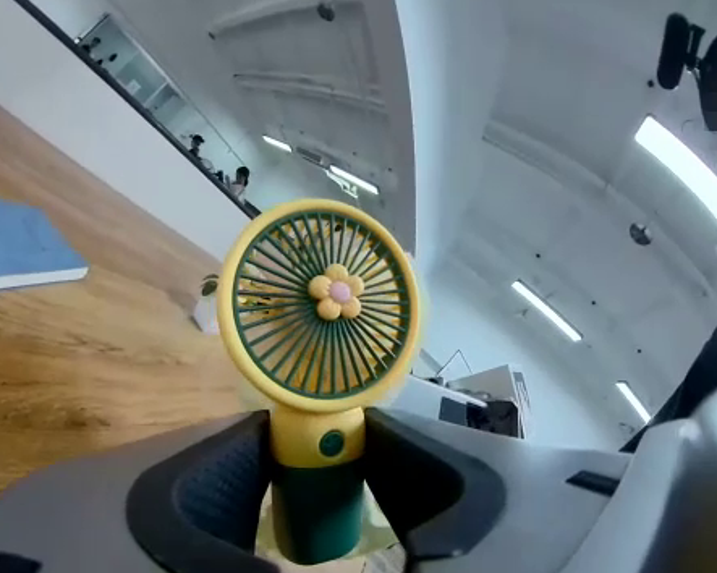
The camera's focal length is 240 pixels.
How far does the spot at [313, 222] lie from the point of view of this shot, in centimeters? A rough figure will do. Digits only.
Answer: 8
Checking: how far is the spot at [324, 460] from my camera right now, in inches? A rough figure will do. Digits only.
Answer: 3
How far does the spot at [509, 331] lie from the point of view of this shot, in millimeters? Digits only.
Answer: 4531
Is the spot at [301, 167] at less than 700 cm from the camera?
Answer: Yes
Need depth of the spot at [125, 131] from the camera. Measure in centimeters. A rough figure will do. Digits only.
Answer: 43
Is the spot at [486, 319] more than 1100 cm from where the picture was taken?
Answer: No
